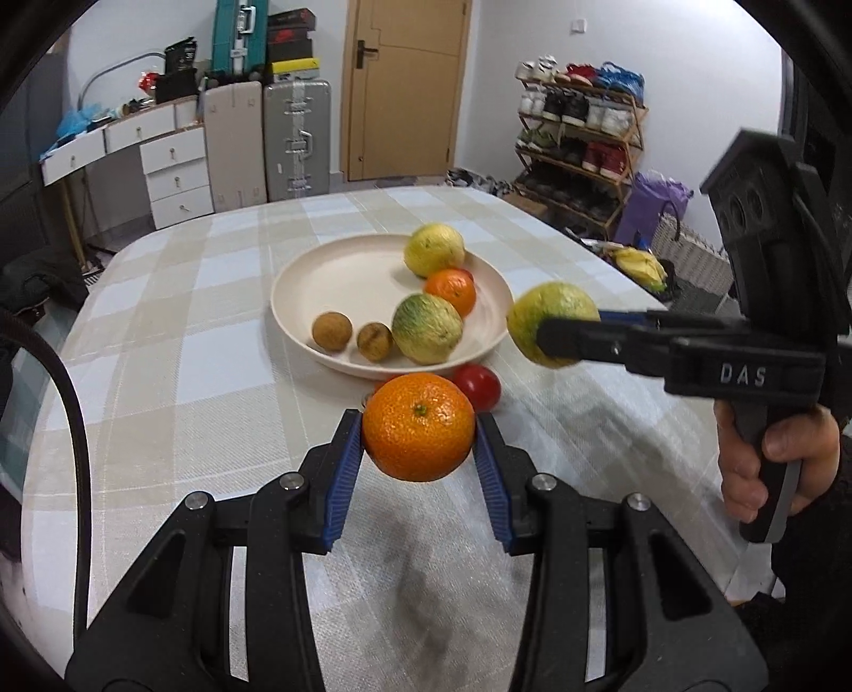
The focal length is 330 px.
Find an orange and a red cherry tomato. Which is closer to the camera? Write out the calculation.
Orange: at (418, 426), depth ≈ 10.2 cm
Red cherry tomato: at (478, 386), depth ≈ 21.9 cm
Comparison: 10.2 < 21.9
Closer to the camera: orange
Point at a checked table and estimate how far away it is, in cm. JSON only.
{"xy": [187, 373], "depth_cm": 24.0}
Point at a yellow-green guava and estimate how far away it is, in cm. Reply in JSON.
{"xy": [549, 320], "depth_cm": 12.5}
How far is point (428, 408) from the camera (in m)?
0.107
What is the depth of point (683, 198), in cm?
108.0
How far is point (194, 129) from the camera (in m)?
1.282
